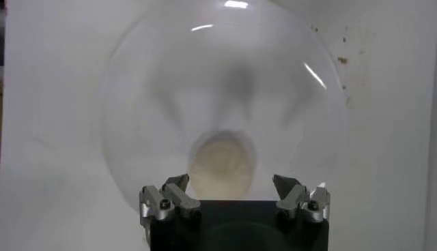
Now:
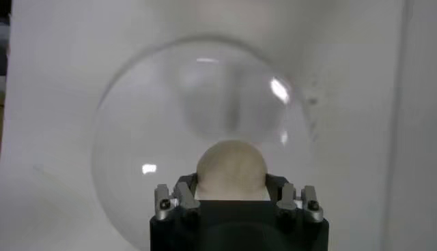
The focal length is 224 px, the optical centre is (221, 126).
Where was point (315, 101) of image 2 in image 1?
[346, 59]
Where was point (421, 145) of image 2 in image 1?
out of view
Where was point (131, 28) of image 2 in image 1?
out of view
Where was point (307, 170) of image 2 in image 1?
[340, 138]
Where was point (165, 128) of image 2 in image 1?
[180, 93]
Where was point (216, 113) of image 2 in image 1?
[236, 75]
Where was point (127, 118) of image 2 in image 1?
[137, 82]
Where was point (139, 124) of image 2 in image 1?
[151, 89]
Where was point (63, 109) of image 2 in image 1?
[67, 74]
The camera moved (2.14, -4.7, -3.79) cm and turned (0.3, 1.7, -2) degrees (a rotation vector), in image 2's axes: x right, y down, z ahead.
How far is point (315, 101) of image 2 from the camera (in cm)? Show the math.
Same point in image 1: (346, 59)
Lens distortion: small
With the camera's turn undone = (346, 59) rotated by (-0.3, -1.7, 2) degrees = (339, 66)
Disparity in y = 66 - 101 = -35 px
Pixels from centre = 66 - 126 = -60 px
Depth = (focal length * move down - pixels from centre * move ahead) / disparity = (224 * (-4.7) - (-60) * (-3.79)) / (-35) = (-1052.8 - 227.4) / (-35) = -1280.2 / (-35) = 36.6 cm
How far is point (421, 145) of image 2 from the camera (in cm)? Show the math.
Same point in image 1: out of view, so can't triangulate
Estimated depth ≈ 36.6 cm
